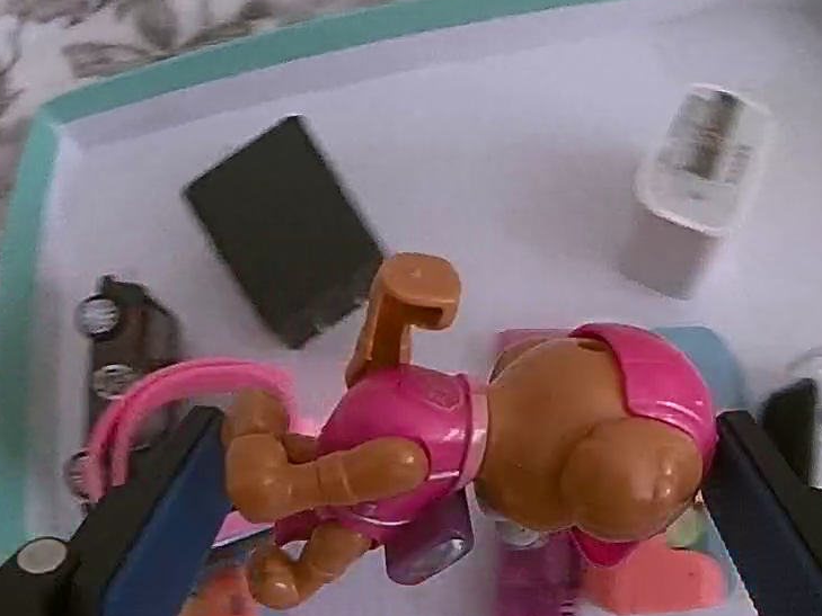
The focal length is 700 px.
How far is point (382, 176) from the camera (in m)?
0.212
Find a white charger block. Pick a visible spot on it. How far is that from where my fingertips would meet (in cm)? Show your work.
Where the fingertips would meet: at (468, 417), depth ~ 12.9 cm
White charger block: at (697, 181), depth ~ 15.4 cm
Ahead = object depth - fingertip depth = 15.4 - 12.9 = 2.5 cm
Right of the fingertips ~ 5.3 cm
Down from the fingertips ~ -4.7 cm
Total distance = sqrt(ahead**2 + right**2 + down**2) = sqrt(2.5**2 + 5.3**2 + (-4.7)**2) = 7.5 cm
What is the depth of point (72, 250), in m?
0.215
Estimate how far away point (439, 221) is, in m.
0.203
